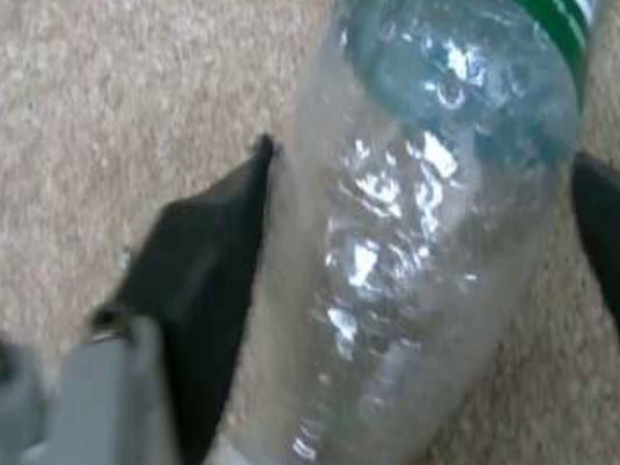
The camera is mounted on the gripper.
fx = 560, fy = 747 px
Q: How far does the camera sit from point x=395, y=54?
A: 9.9 centimetres
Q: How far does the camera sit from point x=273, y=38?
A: 17.7 centimetres
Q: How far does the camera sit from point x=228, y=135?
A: 16.9 centimetres
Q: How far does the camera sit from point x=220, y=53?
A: 18.0 centimetres
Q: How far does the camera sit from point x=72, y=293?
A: 16.6 centimetres
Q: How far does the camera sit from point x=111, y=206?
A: 17.2 centimetres
